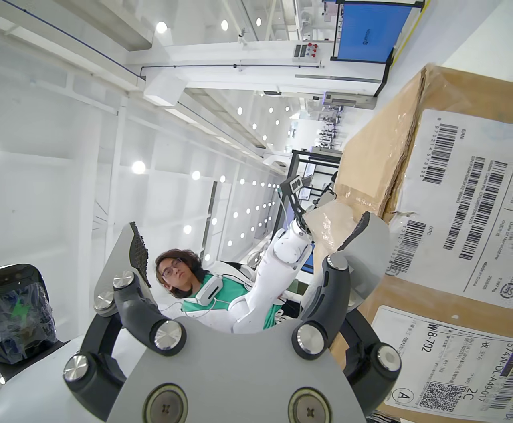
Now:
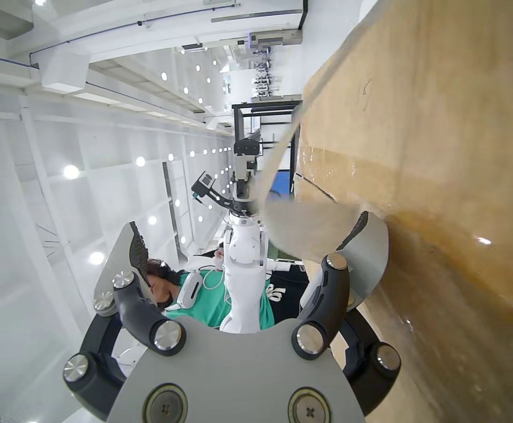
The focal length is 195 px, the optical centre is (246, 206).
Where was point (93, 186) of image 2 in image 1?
[152, 182]
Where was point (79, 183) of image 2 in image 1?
[141, 178]
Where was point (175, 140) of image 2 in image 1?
[231, 165]
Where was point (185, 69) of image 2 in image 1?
[259, 109]
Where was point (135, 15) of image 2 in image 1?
[233, 59]
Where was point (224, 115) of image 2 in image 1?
[282, 155]
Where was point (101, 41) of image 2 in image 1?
[200, 73]
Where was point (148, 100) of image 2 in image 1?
[219, 127]
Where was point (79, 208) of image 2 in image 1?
[135, 197]
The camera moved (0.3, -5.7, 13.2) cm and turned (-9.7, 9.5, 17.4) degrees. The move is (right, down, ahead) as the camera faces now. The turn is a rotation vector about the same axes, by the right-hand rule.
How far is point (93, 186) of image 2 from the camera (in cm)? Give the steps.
In image 1: (152, 182)
Lens distortion: small
Corrected for the turn = (152, 182) rotated by (9.7, -9.5, -17.4) degrees = (97, 182)
Shift in x = 97 - 93 = 4 px, too small to triangulate
Estimated depth ~ 341.7 cm
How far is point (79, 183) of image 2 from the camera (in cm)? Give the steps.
In image 1: (141, 178)
Lens distortion: small
Corrected for the turn = (141, 178) rotated by (9.7, -9.5, -17.4) degrees = (82, 182)
Shift in x = 82 - 79 = 3 px, too small to triangulate
Estimated depth ~ 322.2 cm
